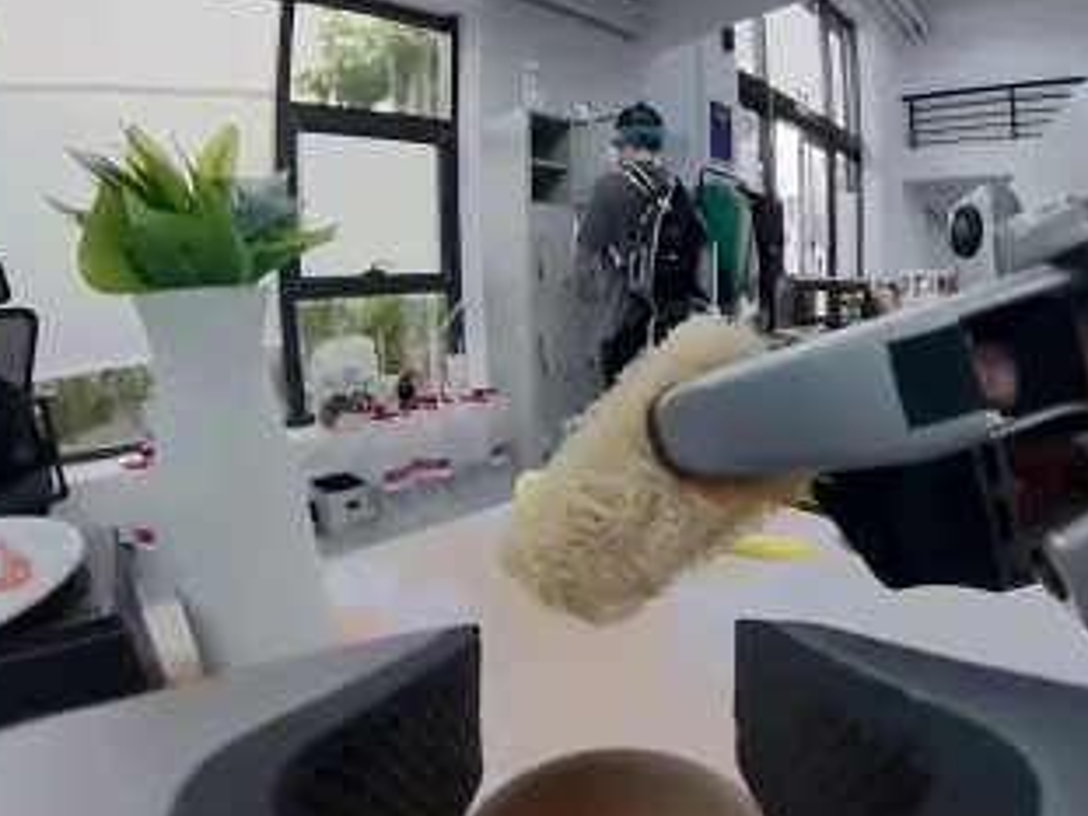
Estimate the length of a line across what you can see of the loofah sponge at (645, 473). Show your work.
Real size ≈ 5.1 cm
Edges: (598, 403), (701, 557)
Apparent size = sqrt((701 - 598)^2 + (557 - 403)^2) = 185 px
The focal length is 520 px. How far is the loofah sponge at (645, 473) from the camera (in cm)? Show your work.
Depth = focal length * real size / apparent size = 520 * 5.1 / 185 = 14.3 cm
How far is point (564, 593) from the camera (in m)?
0.141
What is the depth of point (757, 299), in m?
3.855
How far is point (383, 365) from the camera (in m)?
2.681
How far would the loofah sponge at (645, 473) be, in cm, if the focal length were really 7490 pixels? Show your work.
Depth = focal length * real size / apparent size = 7490 * 5.1 / 185 = 206.5 cm
